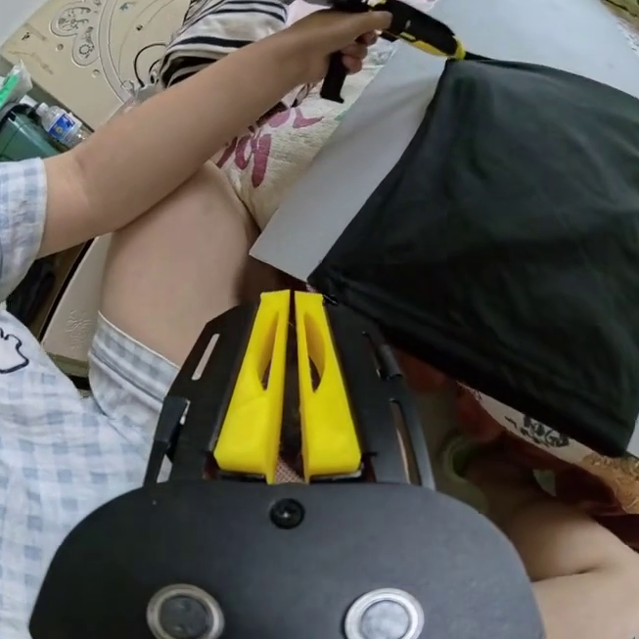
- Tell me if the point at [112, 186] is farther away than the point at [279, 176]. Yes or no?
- no
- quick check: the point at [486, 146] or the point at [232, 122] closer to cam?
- the point at [486, 146]
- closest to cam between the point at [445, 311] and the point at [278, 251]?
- the point at [445, 311]
